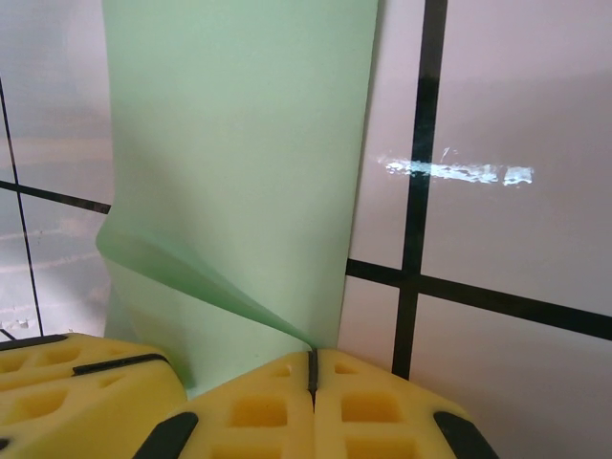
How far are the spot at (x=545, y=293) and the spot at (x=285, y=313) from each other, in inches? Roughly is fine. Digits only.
2
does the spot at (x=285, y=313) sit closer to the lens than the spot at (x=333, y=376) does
No
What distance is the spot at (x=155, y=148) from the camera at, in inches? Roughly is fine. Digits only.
5
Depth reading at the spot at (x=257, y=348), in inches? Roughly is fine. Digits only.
4
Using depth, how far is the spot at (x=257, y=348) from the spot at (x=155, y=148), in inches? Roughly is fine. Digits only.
3
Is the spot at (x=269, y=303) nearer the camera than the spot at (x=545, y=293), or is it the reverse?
spot at (x=545, y=293)
